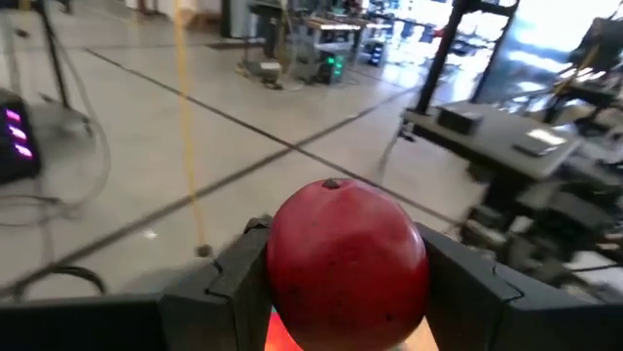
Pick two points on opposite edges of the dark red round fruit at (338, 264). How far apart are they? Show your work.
Physical size ≈ 4.1 cm
Edges: (267, 264), (427, 264)
Apparent size = 427 - 267 = 160 px
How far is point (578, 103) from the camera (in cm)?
289.0
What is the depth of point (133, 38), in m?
4.37
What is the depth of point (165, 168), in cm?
216.0
